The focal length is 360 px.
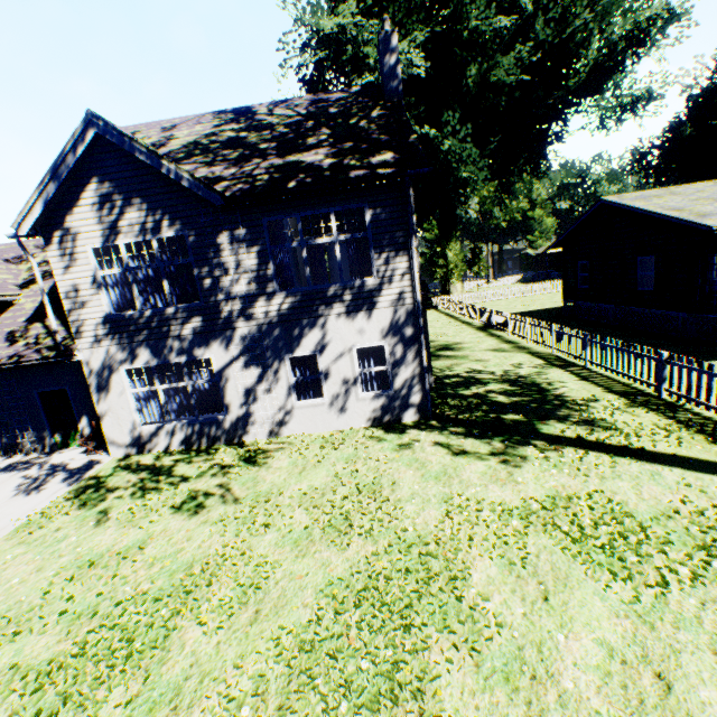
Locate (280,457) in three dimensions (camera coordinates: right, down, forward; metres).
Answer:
(-2.12, 2.70, 9.77)

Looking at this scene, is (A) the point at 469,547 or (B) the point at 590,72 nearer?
(A) the point at 469,547

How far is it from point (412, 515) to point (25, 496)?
10.4 m

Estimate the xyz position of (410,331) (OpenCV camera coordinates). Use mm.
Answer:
(1502, -791, 10336)

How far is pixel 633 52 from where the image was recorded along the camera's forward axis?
33.3 meters

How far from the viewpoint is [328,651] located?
4.45m

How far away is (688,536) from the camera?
5.36 m

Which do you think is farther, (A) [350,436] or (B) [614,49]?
(B) [614,49]

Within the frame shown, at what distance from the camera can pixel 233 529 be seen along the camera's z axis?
23.1 feet

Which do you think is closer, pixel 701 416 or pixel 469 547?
pixel 469 547

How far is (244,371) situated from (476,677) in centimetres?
877

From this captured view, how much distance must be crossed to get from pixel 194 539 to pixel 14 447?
1085 cm

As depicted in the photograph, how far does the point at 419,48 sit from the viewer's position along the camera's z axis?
30.8 m

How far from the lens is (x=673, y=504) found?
6043 mm

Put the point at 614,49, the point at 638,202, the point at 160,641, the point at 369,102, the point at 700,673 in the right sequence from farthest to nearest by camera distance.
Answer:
the point at 614,49 > the point at 638,202 > the point at 369,102 > the point at 160,641 > the point at 700,673

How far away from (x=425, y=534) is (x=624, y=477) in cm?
412

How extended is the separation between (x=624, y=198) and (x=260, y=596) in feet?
74.1

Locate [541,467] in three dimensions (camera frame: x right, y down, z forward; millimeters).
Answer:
(3892, 2321, 7617)

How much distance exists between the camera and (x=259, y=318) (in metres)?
10.3

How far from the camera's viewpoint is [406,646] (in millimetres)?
4367

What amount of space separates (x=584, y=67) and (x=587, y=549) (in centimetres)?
4446

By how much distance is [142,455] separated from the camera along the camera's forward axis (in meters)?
11.2

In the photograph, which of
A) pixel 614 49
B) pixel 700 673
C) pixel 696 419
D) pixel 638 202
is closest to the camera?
pixel 700 673
